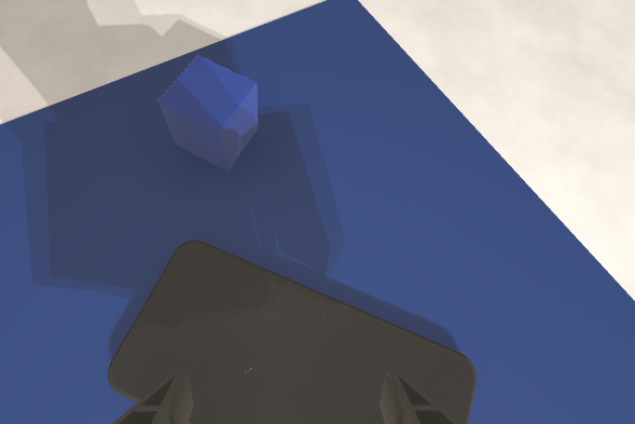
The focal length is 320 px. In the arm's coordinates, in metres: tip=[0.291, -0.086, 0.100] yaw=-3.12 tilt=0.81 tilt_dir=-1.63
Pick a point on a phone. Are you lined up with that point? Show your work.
Phone: at (285, 370)
Going straight down, the gripper lands at: (282, 383)
Offset right in the image ≈ 0.001 m
Offset up in the image ≈ 0.005 m
Image right, in the arm's axes = (cos(yaw), sin(yaw)) = (cos(-3.12), sin(-3.12)) = (-1.000, -0.022)
Image up, in the arm's axes = (-sin(yaw), cos(yaw)) = (0.022, -1.000)
Move = offset right · image right + offset up · image up = 0.001 · (-1.000, -0.022) + 0.005 · (0.022, -1.000) = (-0.001, -0.005) m
New position = tip + move = (0.291, -0.086) + (-0.001, -0.005) = (0.290, -0.091) m
Distance to move = √((-0.001)² + (-0.005)²) = 0.005 m
Lined up (within 0.02 m)? 0.005 < 0.02, so yes
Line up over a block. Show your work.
Block: at (211, 111)
Going straight down, the gripper lands at: (282, 383)
Offset right in the image ≈ -0.033 m
Offset up in the image ≈ 0.117 m
Image right, in the arm's axes = (cos(yaw), sin(yaw)) = (cos(-3.12), sin(-3.12)) = (-1.000, -0.022)
Image up, in the arm's axes = (-sin(yaw), cos(yaw)) = (0.022, -1.000)
Move = offset right · image right + offset up · image up = -0.033 · (-1.000, -0.022) + 0.117 · (0.022, -1.000) = (0.036, -0.116) m
New position = tip + move = (0.291, -0.086) + (0.036, -0.116) = (0.327, -0.202) m
Distance to move = √(0.036² + (-0.116)²) = 0.121 m
Already lined up (within 0.02 m)? 0.121 ≥ 0.02, so no
